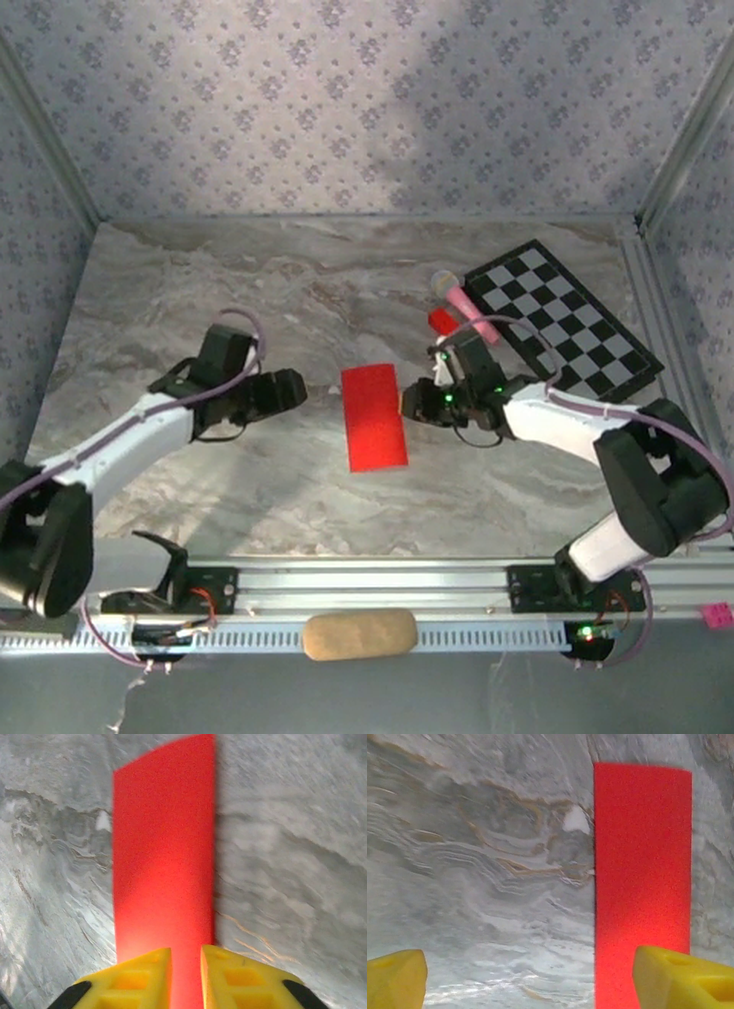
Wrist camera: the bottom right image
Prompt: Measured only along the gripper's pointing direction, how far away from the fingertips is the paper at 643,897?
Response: 12.2 cm

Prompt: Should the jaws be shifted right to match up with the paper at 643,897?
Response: Yep

